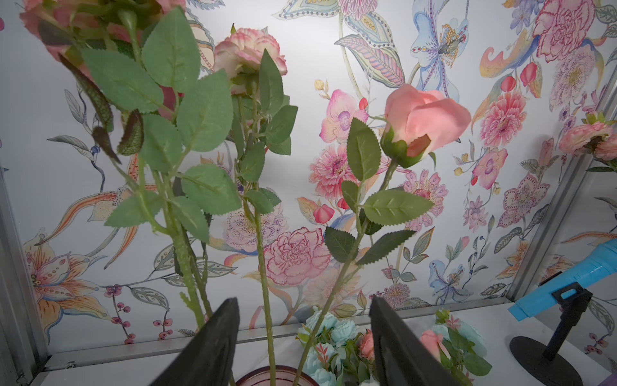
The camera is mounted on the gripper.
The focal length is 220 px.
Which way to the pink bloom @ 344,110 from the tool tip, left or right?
right

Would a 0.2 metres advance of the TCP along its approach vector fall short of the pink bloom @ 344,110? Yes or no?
yes

